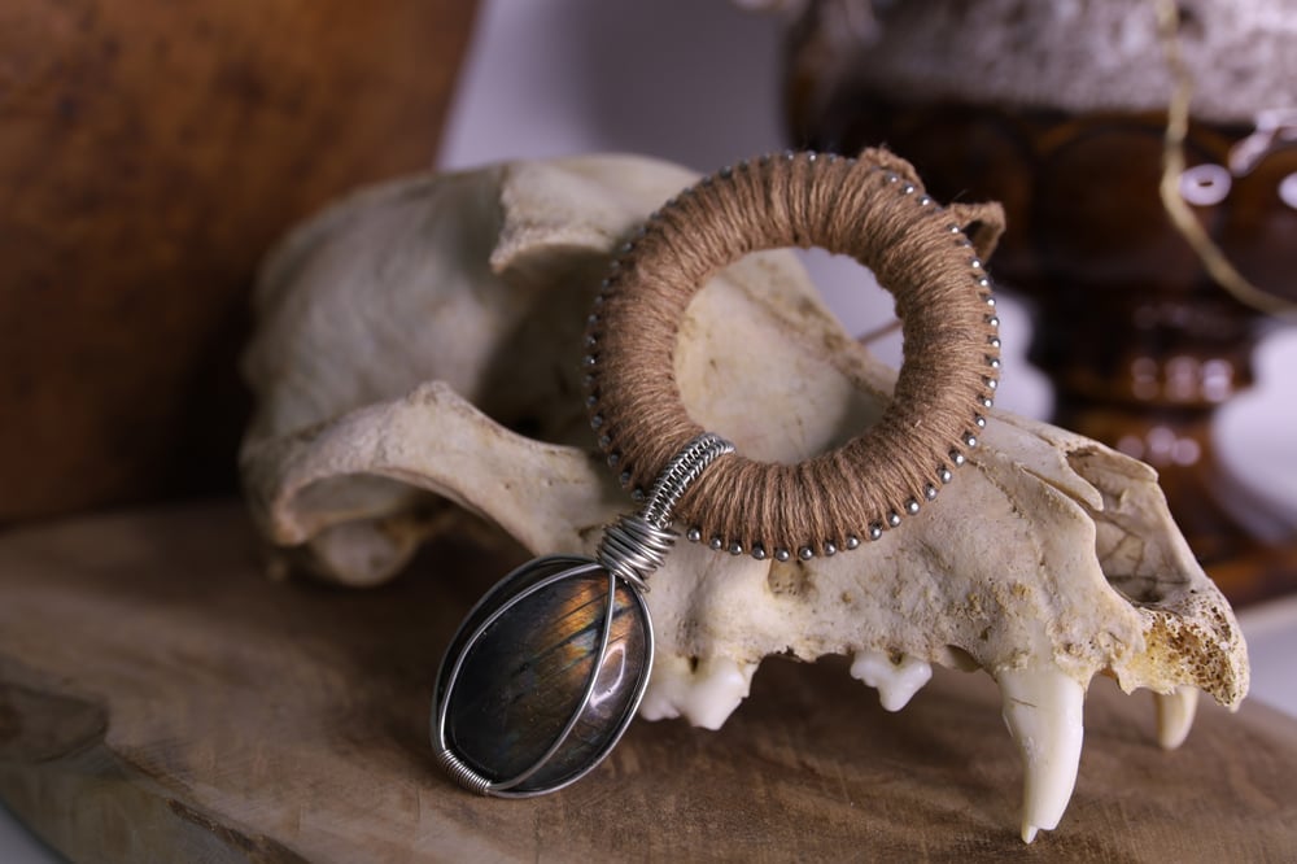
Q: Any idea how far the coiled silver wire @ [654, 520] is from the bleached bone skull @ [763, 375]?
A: 2.9 centimetres
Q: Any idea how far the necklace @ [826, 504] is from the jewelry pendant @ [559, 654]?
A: 3.3 centimetres
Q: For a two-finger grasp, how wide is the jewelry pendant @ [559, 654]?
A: 2.1 centimetres
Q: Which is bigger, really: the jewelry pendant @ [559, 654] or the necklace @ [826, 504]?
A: The necklace
